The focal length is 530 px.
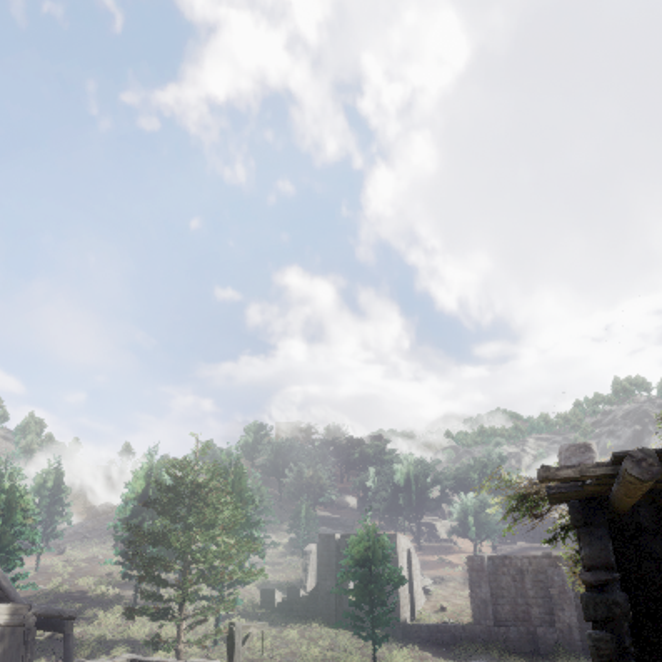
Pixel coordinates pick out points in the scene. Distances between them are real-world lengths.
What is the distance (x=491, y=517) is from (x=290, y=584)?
25.2m

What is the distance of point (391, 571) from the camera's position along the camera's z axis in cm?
2806

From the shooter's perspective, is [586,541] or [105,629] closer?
[586,541]

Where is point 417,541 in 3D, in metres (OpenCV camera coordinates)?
(12.11, 30.24, 74.22)

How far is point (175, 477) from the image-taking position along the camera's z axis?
24.2 metres

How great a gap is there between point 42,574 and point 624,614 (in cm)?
6062

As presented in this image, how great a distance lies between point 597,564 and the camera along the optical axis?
763 centimetres

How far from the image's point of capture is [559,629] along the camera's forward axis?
108ft

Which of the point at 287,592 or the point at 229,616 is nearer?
the point at 229,616

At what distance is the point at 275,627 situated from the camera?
34557 mm

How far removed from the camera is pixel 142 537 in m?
22.6

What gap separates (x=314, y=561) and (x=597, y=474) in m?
47.4

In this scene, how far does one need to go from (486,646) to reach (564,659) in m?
4.46

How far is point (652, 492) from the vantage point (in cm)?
728

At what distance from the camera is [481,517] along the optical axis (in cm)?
6344

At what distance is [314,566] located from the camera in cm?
4799

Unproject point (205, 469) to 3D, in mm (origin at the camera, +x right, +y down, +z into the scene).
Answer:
(-6225, 7054, 25765)

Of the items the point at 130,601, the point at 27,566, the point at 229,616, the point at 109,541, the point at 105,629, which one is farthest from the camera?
the point at 109,541

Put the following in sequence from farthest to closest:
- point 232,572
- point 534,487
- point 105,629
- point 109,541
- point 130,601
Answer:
point 109,541 > point 130,601 > point 105,629 > point 232,572 > point 534,487

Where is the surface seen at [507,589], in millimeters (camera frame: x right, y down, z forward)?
(11699, 17484, 35106)

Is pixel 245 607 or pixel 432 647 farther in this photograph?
pixel 245 607

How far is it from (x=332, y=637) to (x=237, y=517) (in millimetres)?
14705

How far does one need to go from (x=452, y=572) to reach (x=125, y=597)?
3282 cm
